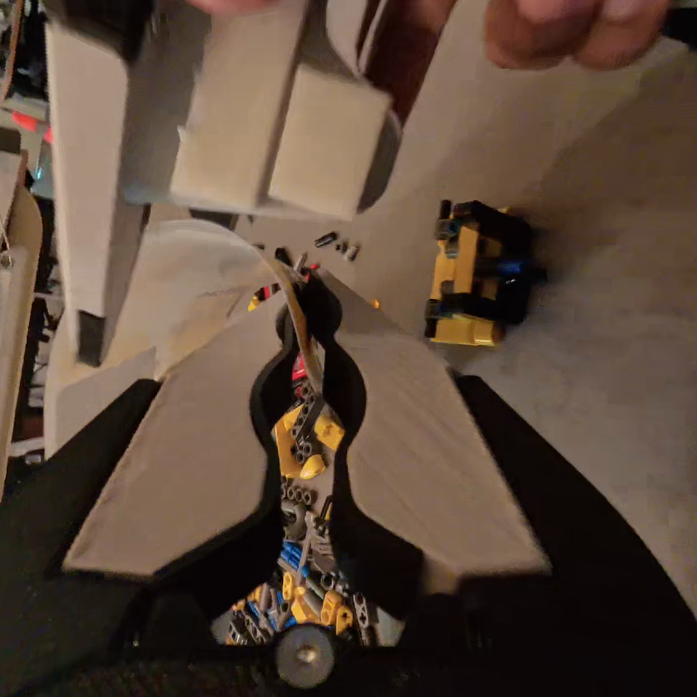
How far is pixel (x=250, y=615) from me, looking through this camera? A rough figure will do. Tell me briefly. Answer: The distance between the lens and pixel (x=250, y=615) is 31cm.
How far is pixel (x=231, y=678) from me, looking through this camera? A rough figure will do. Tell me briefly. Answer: The distance between the lens and pixel (x=231, y=678) is 5cm.
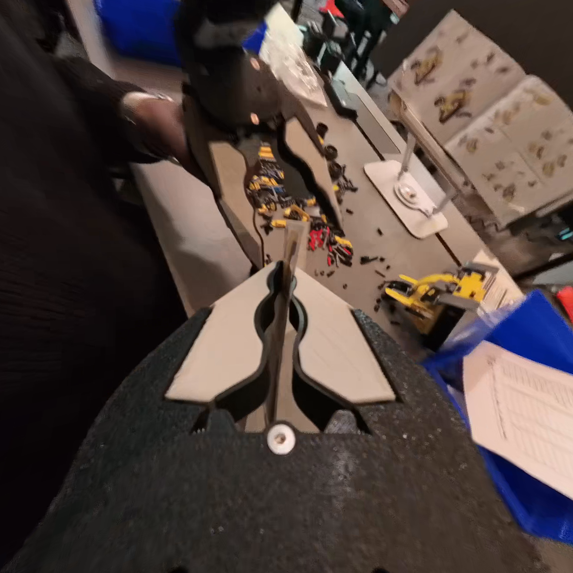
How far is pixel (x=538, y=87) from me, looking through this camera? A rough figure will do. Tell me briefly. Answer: The distance between the lens and pixel (x=538, y=87) is 35cm.
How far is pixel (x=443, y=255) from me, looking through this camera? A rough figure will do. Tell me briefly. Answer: The distance between the lens and pixel (x=443, y=255) is 55cm.
